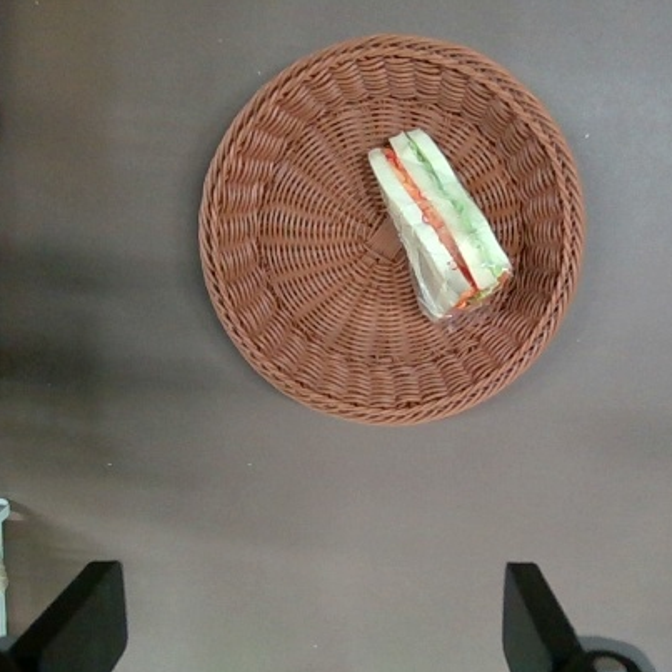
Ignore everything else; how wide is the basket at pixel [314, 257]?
about 28.9 centimeters

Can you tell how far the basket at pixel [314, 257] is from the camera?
about 53.8 centimeters

